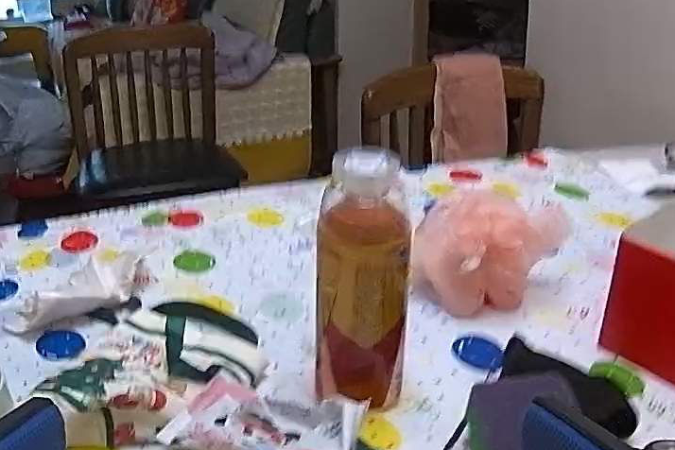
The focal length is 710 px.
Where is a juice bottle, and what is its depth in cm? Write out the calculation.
Position in the image: (361, 221)
Edge pixels: (318, 275), (408, 279)
Size in pixels = sqrt((408 - 318)**2 + (279 - 275)**2) = 90 px
Real size ~ 5.9 cm
Depth = focal length * real size / size in pixels = 710 * 5.9 / 90 = 46.5 cm
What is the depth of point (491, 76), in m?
1.378
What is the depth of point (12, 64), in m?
3.824
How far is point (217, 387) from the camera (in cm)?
48.2
